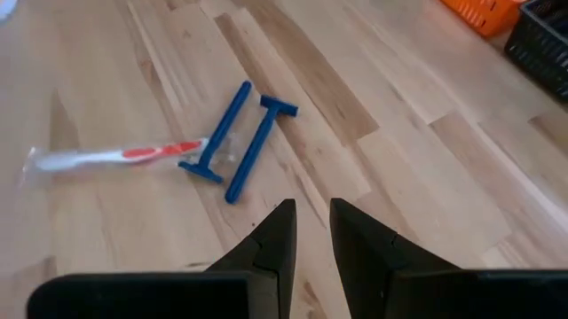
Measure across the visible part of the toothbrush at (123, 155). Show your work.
Real size ≈ 16.4 cm
Edges: (35, 164), (204, 147)
Size in pixels = sqrt((204 - 35)^2 + (164 - 147)^2) = 170 px
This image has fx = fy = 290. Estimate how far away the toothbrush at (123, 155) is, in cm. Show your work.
Distance from the camera = focal length * real size / size in pixels = 290 * 16.4 / 170 = 28.0 cm
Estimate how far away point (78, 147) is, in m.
0.280
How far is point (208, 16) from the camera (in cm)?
36.0
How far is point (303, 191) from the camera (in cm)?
25.8
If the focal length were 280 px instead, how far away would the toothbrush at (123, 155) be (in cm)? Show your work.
Distance from the camera = focal length * real size / size in pixels = 280 * 16.4 / 170 = 27.0 cm
